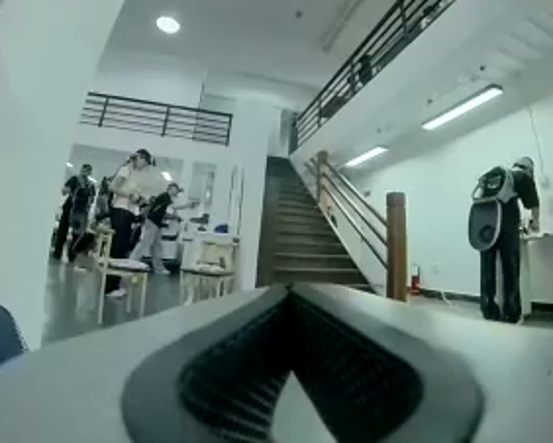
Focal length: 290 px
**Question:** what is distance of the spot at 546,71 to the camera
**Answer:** 82.4 in from the camera.

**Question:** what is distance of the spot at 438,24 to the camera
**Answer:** 78.5 in from the camera.

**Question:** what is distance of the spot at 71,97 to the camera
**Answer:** 26.9 in from the camera.

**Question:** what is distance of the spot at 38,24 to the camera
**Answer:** 19.3 in from the camera.

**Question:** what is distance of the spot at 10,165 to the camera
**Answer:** 21.1 in from the camera.

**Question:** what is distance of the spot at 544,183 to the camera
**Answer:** 90.8 in from the camera.

